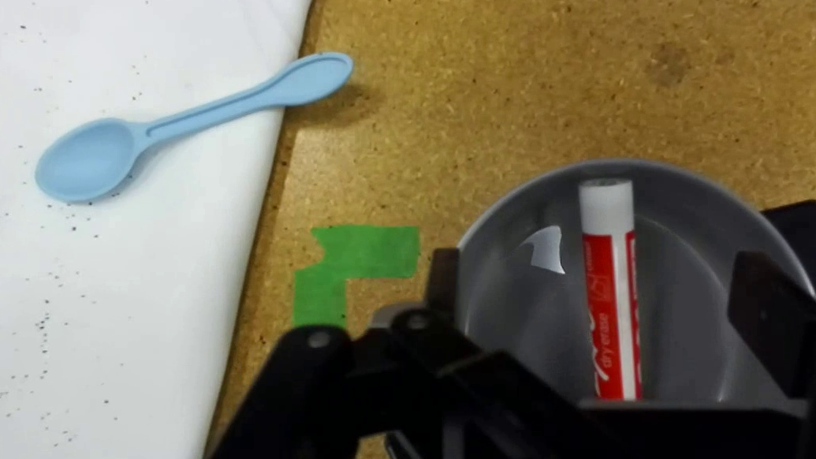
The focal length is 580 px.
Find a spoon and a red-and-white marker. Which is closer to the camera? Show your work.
Spoon: at (85, 164), depth ≈ 24.8 cm
Red-and-white marker: at (604, 193), depth ≈ 18.4 cm
Comparison: 18.4 < 24.8
Closer: red-and-white marker
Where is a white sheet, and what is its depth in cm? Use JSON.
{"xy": [148, 10], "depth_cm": 26.1}
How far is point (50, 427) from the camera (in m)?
0.236
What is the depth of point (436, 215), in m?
0.244
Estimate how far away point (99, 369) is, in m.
0.237
